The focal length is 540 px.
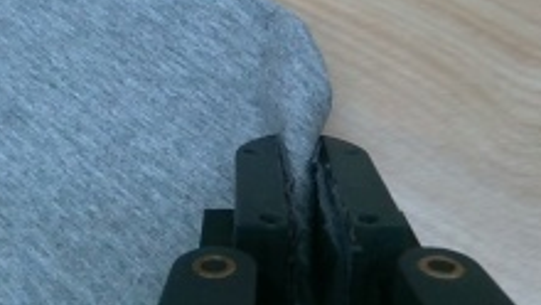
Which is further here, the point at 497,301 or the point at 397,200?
the point at 397,200

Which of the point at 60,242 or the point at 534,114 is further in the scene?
the point at 534,114

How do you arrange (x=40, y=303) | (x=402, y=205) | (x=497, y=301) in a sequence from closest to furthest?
(x=497, y=301)
(x=40, y=303)
(x=402, y=205)

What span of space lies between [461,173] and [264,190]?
5.1cm

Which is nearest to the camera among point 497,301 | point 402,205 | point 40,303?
point 497,301

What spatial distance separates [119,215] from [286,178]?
0.031 m

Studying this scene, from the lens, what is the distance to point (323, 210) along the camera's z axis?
88 millimetres

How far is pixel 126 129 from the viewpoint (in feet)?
0.326

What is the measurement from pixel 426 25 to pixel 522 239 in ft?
0.168

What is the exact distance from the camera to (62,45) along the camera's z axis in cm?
12.5

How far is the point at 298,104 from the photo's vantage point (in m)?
0.093

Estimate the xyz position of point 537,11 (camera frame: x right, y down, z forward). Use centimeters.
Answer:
(6.1, -3.2, 12.3)

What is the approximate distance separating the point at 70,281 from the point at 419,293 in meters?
0.059

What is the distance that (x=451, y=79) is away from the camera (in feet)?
0.393

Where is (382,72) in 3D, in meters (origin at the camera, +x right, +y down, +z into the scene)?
(0.025, -0.018, 0.121)

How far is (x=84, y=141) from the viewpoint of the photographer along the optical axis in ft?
0.325

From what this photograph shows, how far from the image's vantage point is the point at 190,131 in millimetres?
98

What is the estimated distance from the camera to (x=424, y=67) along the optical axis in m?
0.121

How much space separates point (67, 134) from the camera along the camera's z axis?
101mm

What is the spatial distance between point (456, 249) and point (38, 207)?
81 mm

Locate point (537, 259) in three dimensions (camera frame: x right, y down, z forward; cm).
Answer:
(5.2, 2.1, 10.7)

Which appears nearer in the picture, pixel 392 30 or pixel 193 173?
pixel 193 173
